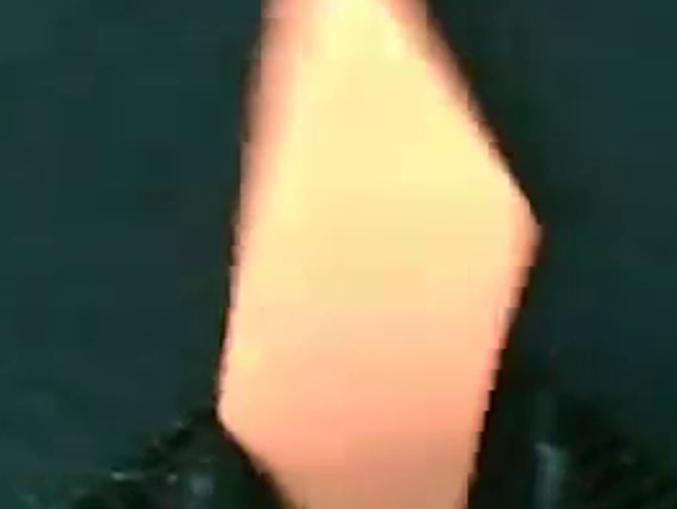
Q: How far off is the surface at (510, 117) from whoever took this picture in cm? A rough figure will do. Format: JSON
A: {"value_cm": 11}
Q: Work out how far the surface at (458, 246) is from the camera's viewpoint. Report lengths in cm. A rough figure will do. Format: JSON
A: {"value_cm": 10}
Q: How much is the distance from the surface at (445, 373) to the surface at (494, 143) in cm? A rough figure will do. Format: JSON
A: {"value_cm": 2}
